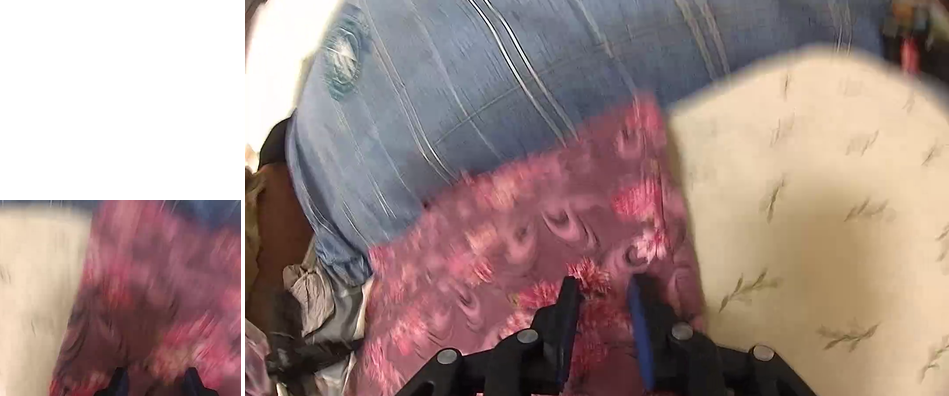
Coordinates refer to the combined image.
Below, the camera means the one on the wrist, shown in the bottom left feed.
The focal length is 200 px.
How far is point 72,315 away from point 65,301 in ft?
0.044

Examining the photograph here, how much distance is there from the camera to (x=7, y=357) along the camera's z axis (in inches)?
4.52

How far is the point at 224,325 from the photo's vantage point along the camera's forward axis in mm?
146

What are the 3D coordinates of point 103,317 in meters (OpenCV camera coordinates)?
(-0.012, 0.014, 0.137)

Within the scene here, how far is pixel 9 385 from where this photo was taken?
0.351 feet

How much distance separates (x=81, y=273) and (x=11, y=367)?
0.090 m

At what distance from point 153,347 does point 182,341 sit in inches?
0.90

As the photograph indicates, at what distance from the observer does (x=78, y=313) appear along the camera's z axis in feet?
0.456

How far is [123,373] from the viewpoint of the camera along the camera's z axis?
10.7 cm

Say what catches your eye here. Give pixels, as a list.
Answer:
- pink floral garment (185,297)

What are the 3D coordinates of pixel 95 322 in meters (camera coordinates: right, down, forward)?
(-0.018, 0.017, 0.135)

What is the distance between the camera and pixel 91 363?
122 mm

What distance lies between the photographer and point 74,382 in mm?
116

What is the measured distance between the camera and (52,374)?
4.62 inches

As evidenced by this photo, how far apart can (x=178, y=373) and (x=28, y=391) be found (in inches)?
4.16
